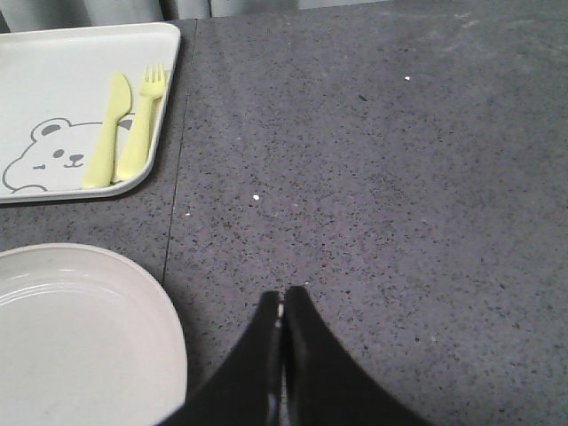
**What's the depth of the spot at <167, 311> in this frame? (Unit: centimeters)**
24.9

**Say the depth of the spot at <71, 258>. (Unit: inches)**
11.2

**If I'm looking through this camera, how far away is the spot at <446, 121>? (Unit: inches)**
15.3

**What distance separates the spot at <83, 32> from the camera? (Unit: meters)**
0.512

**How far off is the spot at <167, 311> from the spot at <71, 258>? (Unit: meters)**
0.083

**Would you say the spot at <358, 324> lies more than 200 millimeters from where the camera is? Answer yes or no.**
yes

